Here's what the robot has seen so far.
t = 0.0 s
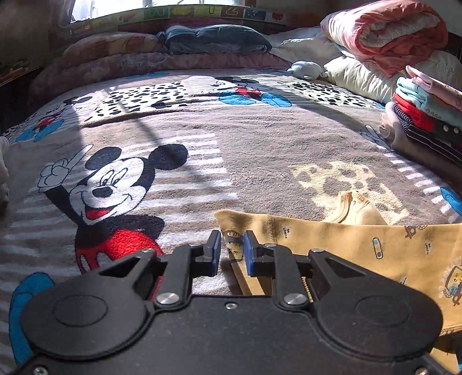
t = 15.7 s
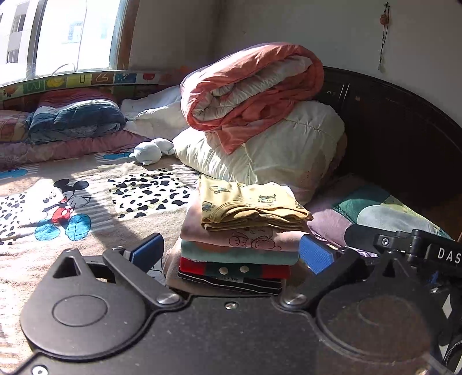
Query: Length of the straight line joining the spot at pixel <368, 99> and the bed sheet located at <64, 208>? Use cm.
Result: 122.4 centimeters
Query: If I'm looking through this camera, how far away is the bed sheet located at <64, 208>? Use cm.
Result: 51.0 centimeters
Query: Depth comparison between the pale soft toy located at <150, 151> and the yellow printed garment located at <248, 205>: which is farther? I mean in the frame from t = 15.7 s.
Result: the pale soft toy
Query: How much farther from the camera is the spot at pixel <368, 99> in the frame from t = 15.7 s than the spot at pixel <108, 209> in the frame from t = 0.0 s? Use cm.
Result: 55.1 centimeters
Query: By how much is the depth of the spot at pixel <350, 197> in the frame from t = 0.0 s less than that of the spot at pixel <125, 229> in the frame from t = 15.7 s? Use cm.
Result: 28.1 centimeters
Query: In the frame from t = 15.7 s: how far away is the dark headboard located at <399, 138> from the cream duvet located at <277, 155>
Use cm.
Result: 55.3 centimeters
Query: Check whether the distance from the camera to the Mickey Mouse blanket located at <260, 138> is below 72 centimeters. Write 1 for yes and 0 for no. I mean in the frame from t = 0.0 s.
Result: 1
